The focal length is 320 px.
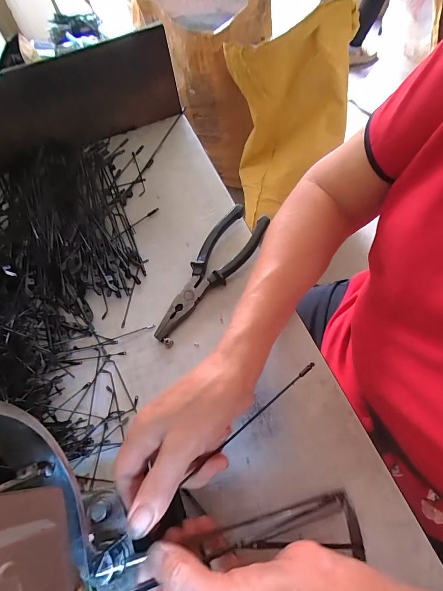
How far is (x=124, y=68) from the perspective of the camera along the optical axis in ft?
1.491

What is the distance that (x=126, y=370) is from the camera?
320 mm

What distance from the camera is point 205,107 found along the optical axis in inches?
41.64

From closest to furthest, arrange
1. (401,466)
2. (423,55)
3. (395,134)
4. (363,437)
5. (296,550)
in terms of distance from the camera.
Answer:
(296,550)
(395,134)
(363,437)
(401,466)
(423,55)

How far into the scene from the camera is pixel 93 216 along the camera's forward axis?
0.388 metres

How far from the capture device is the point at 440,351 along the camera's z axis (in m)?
0.228

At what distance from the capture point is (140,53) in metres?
0.441

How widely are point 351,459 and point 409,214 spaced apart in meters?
0.204

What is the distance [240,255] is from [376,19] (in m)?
1.999

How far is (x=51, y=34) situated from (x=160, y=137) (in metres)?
1.531

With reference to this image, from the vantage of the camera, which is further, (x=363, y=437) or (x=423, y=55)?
(x=423, y=55)

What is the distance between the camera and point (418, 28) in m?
1.296

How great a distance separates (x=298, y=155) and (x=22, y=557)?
116.3cm

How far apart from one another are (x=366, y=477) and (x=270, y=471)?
3.13 inches

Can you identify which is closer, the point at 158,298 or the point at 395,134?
the point at 395,134

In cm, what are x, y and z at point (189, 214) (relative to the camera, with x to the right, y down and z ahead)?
(-4.0, -10.3, 40.7)

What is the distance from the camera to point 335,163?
294 millimetres

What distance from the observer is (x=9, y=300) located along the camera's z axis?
36.3 centimetres

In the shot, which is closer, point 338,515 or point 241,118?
point 338,515

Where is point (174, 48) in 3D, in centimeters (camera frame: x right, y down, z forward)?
(-12.4, -64.7, 83.5)

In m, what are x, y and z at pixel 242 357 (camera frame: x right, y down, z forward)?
(0.015, 0.045, 0.232)

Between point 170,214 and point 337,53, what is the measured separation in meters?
0.802

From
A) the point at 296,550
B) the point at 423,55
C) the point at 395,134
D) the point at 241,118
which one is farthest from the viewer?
the point at 423,55
